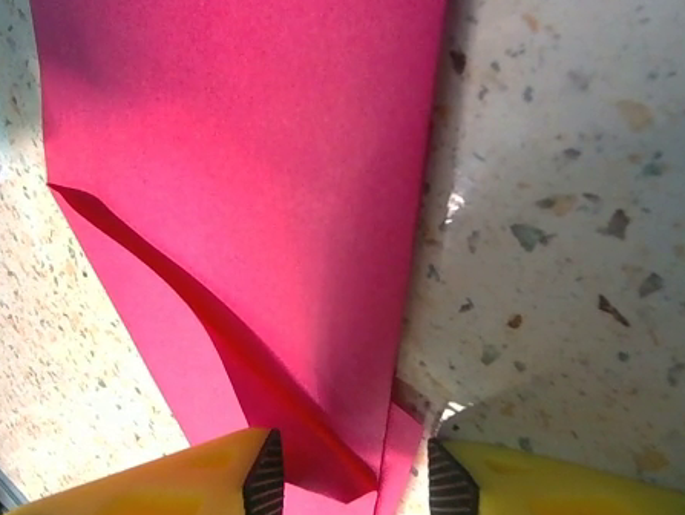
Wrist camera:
Operator: The spot at pixel <147, 82>: how much farther than the spot at pixel <541, 118>? Reply in plain English.
Robot: The additional distance from the camera to the spot at pixel <147, 82>, beyond the spot at pixel <541, 118>, is 34 millimetres.
Operator: Estimate depth: the spot at pixel <540, 48>. Reply in plain English.
Robot: Looking through the camera, the spot at pixel <540, 48> is about 59 millimetres away.
Operator: What's the distance from my viewpoint to the spot at pixel <100, 25>? Reply in plain English.
Robot: In this image, the depth of the spot at pixel <100, 25> is roughly 100 millimetres.
Operator: what depth is the spot at pixel <29, 13> at
Reply in plain English.
Robot: From the viewpoint of this photo, the spot at pixel <29, 13> is 119 millimetres away.
Operator: Range to the spot at pixel <32, 124>? Reply in plain English.
Robot: The range from the camera to the spot at pixel <32, 124> is 137 millimetres.
Operator: How far off is the spot at pixel <583, 155> from whoever took this picture? Reply in plain English.
Robot: The distance between the lens and the spot at pixel <583, 155> is 61 millimetres.
